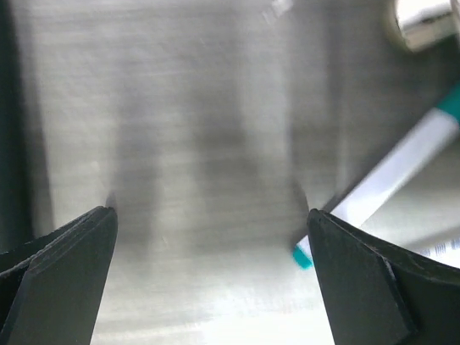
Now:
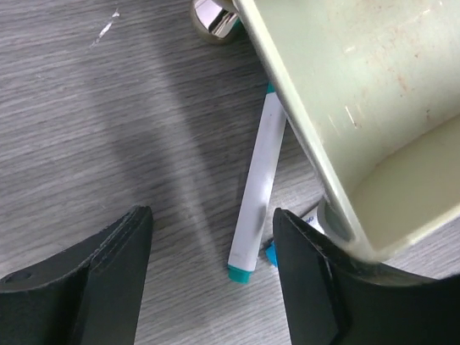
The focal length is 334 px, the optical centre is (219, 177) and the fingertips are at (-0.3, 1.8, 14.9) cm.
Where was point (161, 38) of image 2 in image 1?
[338, 22]
